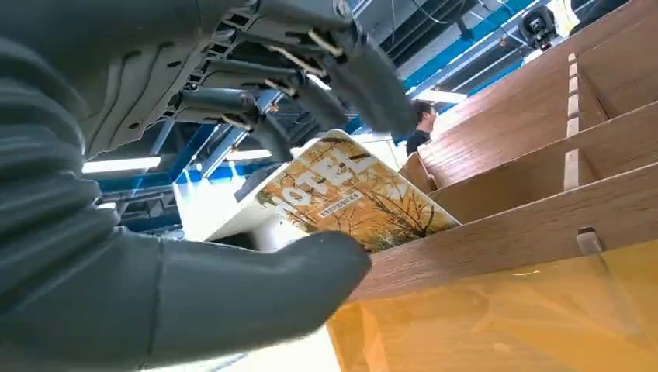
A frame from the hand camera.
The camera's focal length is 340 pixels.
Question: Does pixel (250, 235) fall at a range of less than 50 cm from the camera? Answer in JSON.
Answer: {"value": false}

